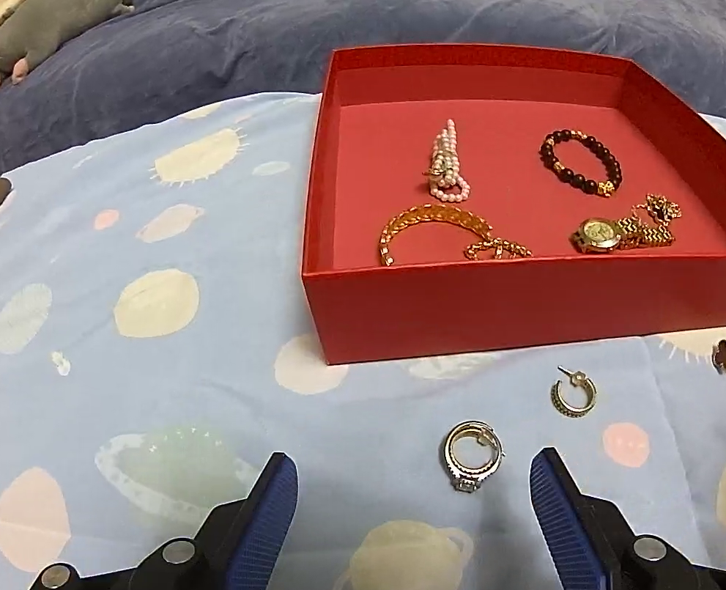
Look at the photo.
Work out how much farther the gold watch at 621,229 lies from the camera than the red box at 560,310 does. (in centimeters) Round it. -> 5 centimetres
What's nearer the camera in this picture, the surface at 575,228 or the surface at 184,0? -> the surface at 575,228
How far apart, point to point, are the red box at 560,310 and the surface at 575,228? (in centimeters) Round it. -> 9 centimetres
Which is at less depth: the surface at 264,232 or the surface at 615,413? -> the surface at 615,413
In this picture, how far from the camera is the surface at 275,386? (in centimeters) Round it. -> 17 centimetres
